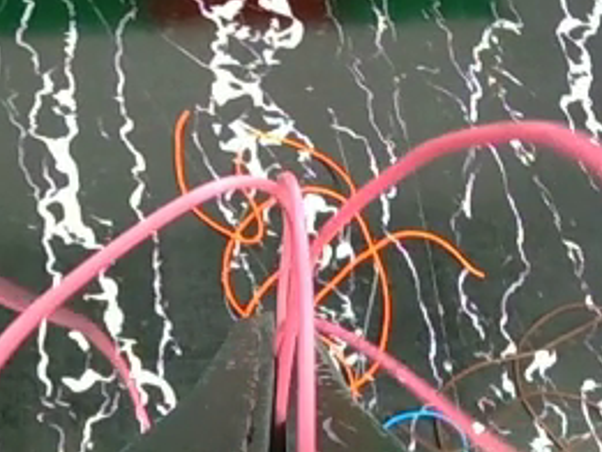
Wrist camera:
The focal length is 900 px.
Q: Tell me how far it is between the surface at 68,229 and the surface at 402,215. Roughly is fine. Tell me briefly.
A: About 18 cm.
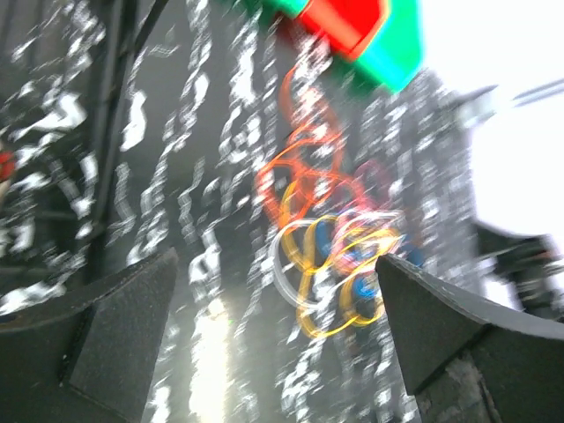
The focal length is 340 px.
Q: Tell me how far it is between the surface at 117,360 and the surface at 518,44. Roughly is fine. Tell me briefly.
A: About 91 cm.
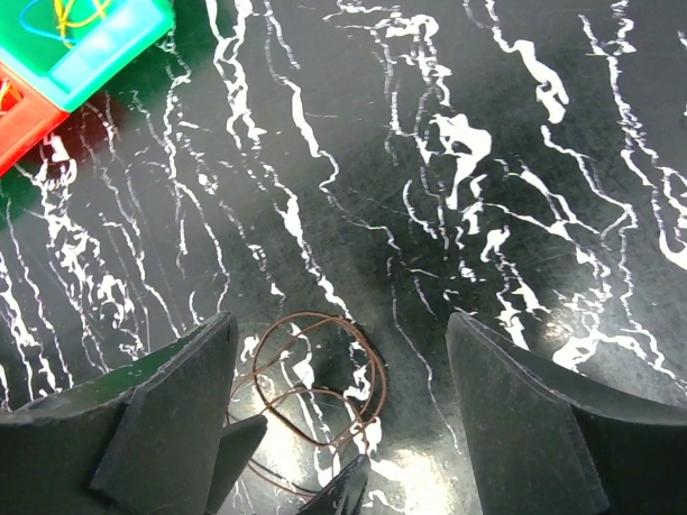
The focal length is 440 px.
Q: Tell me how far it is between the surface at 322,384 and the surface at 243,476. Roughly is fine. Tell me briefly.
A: About 11 cm.
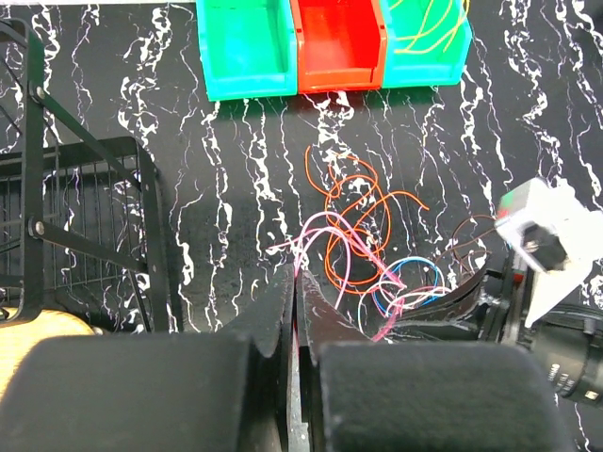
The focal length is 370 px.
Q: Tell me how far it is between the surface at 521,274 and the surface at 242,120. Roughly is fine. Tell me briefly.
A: About 40 cm.
